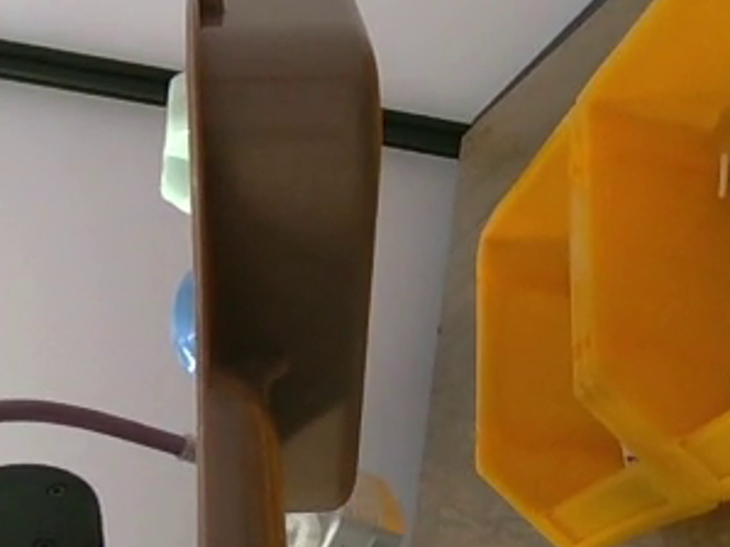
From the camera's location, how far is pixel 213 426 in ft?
0.341

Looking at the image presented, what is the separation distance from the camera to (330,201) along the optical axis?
116 millimetres

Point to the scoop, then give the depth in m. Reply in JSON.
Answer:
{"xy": [279, 194], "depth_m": 0.114}

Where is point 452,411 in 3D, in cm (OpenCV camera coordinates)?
(7.1, 11.4, 79.4)

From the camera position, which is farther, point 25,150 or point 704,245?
point 25,150

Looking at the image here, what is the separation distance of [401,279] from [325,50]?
835 millimetres

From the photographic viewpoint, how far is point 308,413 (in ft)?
0.429

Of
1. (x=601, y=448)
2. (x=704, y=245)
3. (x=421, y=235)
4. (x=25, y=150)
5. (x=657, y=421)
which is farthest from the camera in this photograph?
(x=421, y=235)

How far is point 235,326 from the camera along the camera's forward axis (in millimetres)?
119

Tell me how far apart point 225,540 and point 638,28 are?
0.358 m

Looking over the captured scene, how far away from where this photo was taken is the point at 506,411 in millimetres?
501

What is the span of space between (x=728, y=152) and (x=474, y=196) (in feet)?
1.394

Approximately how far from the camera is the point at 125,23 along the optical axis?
0.828m

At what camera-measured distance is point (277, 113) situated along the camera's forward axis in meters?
0.112

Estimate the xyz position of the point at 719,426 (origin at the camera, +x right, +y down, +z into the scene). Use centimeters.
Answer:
(12.5, 5.5, 35.5)

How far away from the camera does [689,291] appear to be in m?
0.406

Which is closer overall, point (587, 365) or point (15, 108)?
point (587, 365)

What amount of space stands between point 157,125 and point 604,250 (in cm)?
61.3
